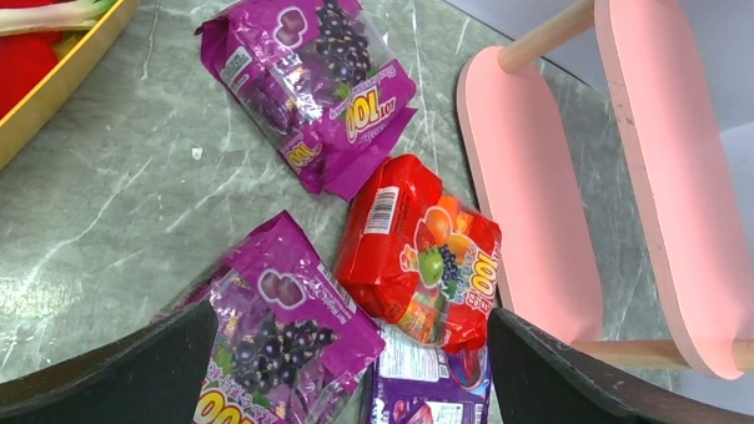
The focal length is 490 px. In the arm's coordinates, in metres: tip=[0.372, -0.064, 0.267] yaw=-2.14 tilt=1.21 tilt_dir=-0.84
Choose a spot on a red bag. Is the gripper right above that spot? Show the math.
Red bag: at (422, 251)
Where the gripper would land: (160, 350)
Gap right in the picture ≈ 0.194 m
Gap up in the picture ≈ 0.091 m
Picture right, in the arm's axes = (cos(yaw), sin(yaw)) = (cos(-2.14), sin(-2.14)) = (-0.539, -0.842)
Picture up, in the arm's axes = (-sin(yaw), cos(yaw)) = (0.842, -0.539)
Move = gap right × picture right + gap up × picture up = 0.194 × (-0.539, -0.842) + 0.091 × (0.842, -0.539) = (-0.028, -0.212) m
Target = tip + move = (0.372, -0.064) + (-0.028, -0.212) = (0.344, -0.276) m
Length of the move = √((-0.028)² + (-0.212)²) = 0.214 m
Lined up (within 0.02 m)? 0.214 ≥ 0.02, so no
